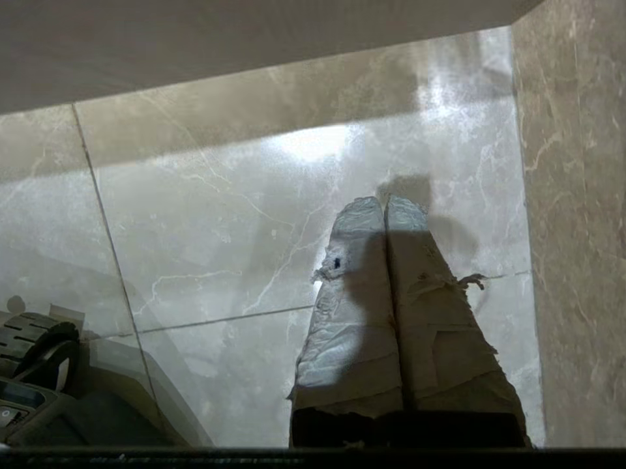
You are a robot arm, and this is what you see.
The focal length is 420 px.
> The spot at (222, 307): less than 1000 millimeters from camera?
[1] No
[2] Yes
2
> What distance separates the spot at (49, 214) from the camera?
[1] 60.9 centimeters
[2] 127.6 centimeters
1
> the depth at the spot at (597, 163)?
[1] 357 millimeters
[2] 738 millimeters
1
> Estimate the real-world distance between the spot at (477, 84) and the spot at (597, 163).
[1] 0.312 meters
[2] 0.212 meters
2
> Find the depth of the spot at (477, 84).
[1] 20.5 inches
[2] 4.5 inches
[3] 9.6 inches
1
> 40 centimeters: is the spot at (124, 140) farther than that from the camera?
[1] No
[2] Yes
2
